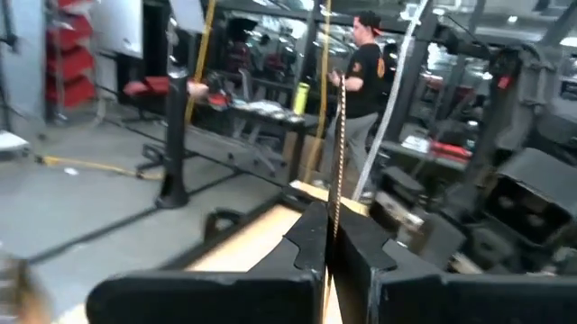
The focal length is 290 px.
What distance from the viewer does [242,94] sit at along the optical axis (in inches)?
108.77

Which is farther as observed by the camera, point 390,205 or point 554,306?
point 390,205

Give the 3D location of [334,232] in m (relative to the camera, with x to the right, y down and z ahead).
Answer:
(0.013, 0.020, 0.086)

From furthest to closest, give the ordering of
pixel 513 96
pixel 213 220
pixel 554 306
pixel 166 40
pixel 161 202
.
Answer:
pixel 166 40, pixel 161 202, pixel 213 220, pixel 513 96, pixel 554 306

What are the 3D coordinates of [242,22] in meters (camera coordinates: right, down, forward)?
(-0.585, -1.743, 3.528)

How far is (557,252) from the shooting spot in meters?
0.181

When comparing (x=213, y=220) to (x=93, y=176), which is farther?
(x=93, y=176)

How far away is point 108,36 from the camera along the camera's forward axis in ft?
11.201

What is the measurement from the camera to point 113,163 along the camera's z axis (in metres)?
2.645

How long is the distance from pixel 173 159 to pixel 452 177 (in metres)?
1.832

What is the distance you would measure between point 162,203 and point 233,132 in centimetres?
134.2

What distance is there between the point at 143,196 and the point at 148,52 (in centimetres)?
225.0

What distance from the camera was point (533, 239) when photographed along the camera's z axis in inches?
7.39

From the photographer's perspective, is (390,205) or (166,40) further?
(166,40)

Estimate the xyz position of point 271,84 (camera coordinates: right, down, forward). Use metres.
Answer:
(-0.214, -0.900, 3.234)

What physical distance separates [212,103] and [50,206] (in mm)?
1276

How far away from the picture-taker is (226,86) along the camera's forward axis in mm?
2500

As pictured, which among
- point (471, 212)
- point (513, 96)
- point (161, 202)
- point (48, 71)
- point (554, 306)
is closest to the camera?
point (554, 306)

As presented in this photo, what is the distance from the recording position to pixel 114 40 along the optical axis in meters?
3.427

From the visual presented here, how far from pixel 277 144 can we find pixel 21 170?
2.191 metres

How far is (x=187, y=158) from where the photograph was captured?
314.7 cm

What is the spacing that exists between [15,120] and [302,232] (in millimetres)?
3719

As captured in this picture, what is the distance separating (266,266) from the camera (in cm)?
6.0
